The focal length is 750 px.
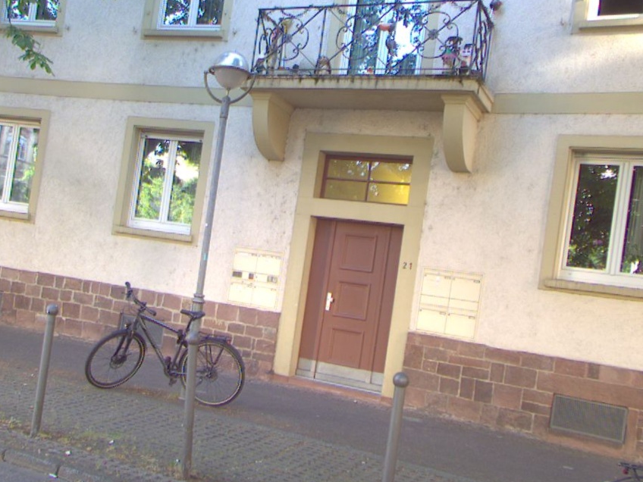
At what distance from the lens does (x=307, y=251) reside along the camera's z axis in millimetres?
10585

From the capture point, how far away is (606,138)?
9.14 m

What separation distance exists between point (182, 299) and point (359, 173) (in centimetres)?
350

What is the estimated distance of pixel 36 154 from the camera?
11.9 meters

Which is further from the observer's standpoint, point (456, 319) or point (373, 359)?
point (373, 359)

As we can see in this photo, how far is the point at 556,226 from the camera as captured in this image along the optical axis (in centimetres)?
927

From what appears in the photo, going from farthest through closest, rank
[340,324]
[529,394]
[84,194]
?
1. [84,194]
2. [340,324]
3. [529,394]

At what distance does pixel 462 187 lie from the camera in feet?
32.2

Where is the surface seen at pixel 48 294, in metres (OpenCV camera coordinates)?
(-4.39, 0.82, 11.63)

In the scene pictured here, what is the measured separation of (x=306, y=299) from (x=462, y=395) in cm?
253

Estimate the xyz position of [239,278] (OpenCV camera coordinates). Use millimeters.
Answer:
(-1199, 527, 10793)

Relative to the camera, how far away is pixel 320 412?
8701 millimetres

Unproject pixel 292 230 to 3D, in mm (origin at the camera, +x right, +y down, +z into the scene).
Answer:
(-439, -145, 10649)

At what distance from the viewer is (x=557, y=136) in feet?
30.9

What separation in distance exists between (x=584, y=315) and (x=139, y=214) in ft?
22.3

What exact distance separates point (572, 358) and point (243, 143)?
5.29 m

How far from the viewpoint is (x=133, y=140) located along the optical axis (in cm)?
1156

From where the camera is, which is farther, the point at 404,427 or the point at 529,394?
the point at 529,394

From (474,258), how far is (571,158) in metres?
1.60

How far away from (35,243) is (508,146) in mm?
7410

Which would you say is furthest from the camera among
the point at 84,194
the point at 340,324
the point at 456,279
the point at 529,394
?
the point at 84,194

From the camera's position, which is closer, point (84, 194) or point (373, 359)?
point (373, 359)

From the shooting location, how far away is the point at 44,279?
1167 cm
